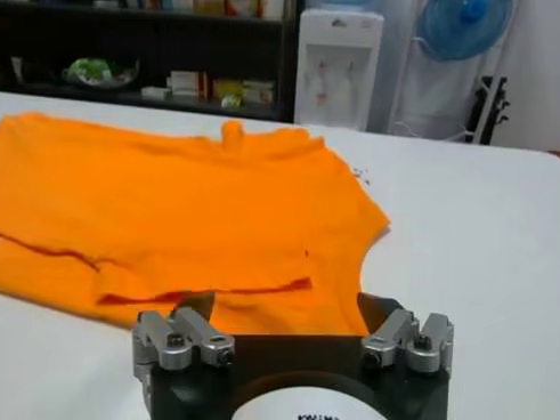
> Estimate the real-world distance between the point at column 338, row 67 and the point at column 185, row 48. Measure in millimetres.
845
> Work out how far the point at column 236, row 312 is from the point at column 464, row 344. Measure in millimetres.
159
> Find the distance between the point at column 268, row 260 and the camera. Measure in millimetres.
319
